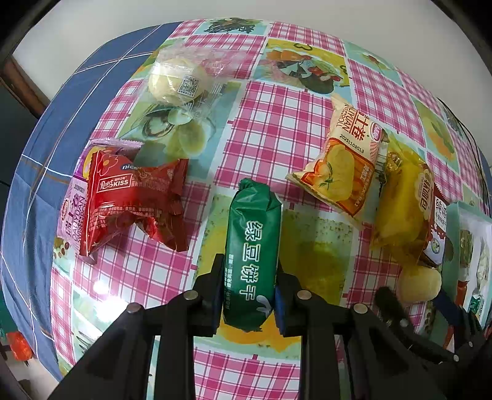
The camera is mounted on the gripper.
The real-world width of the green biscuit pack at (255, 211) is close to 1.0 in.
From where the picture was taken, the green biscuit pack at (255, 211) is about 3.4 in away.
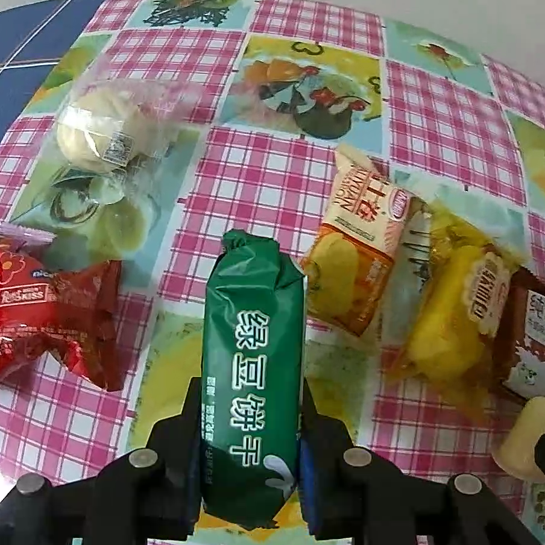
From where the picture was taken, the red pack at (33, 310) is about 5.5 in away.
